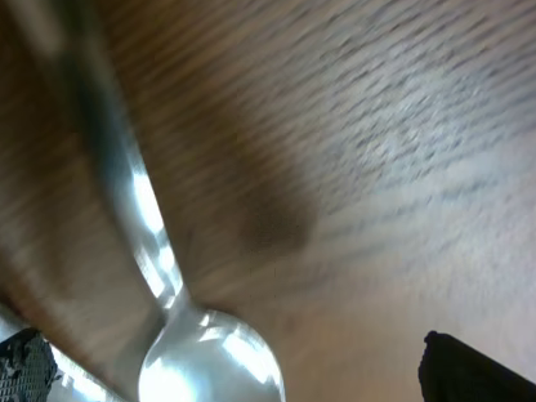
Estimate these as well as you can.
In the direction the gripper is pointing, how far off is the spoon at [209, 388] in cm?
1.8 cm
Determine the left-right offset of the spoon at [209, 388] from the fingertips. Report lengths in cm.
Left by 0.7 cm
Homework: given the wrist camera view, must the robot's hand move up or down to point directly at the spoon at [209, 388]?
Down
